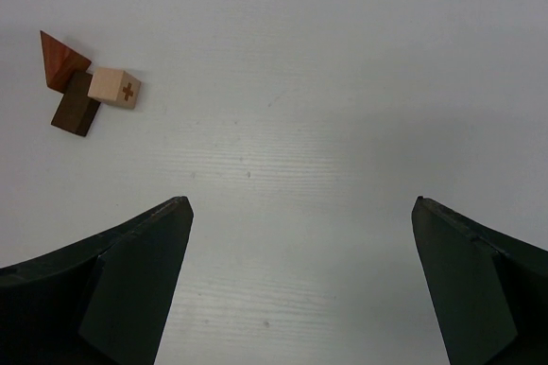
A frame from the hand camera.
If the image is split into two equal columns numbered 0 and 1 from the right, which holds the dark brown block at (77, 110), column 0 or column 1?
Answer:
Column 1.
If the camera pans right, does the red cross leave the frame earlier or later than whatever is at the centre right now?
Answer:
Earlier.
